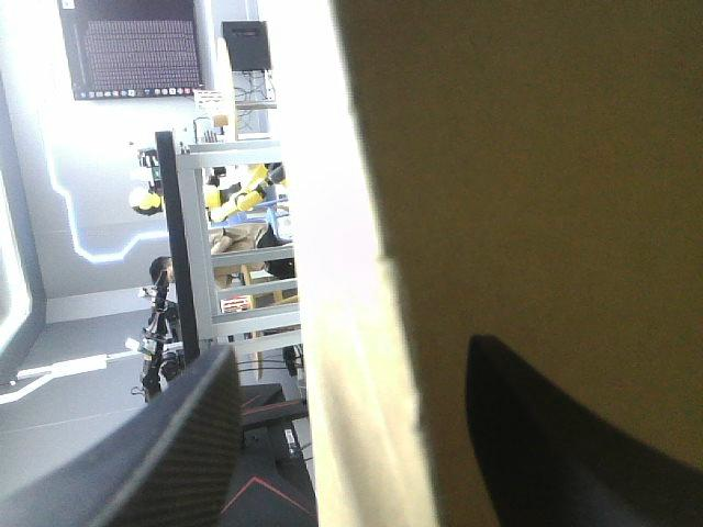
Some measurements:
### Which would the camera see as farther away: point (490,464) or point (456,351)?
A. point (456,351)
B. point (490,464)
A

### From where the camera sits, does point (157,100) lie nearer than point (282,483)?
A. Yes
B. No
B

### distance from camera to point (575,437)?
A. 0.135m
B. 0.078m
B

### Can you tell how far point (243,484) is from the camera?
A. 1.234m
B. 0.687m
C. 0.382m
A

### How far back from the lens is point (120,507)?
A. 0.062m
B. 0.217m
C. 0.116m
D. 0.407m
A

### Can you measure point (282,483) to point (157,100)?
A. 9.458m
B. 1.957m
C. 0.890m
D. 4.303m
D

